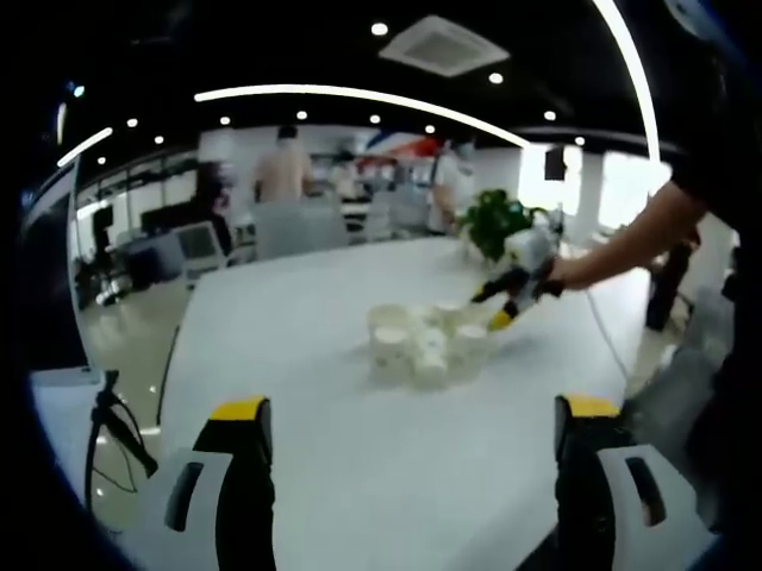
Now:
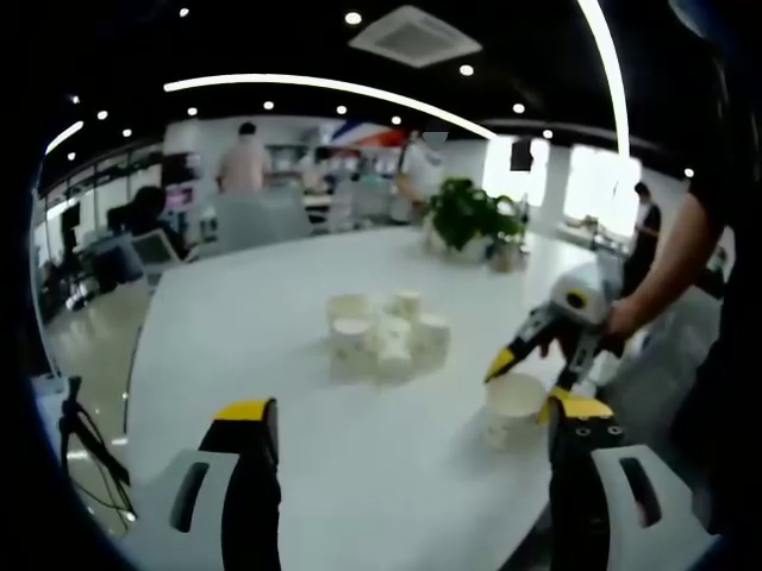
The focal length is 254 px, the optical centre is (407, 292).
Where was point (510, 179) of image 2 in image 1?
[544, 188]
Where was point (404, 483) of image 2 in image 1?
[434, 488]
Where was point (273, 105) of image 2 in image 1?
[306, 115]
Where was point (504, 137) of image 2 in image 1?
[537, 145]
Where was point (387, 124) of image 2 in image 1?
[421, 133]
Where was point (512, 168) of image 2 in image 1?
[546, 177]
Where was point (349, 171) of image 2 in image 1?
[385, 180]
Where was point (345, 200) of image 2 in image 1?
[383, 209]
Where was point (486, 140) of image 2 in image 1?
[520, 149]
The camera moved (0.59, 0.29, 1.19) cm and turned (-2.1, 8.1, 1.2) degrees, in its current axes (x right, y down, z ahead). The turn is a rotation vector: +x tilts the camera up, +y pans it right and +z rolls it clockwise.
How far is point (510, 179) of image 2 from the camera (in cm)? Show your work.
In image 1: (544, 188)
Lens distortion: too large to triangulate
Depth by eye ≈ 492.2 cm
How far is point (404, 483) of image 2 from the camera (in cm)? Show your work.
In image 1: (434, 488)
Lens distortion: too large to triangulate
Depth by eye ≈ 22.1 cm
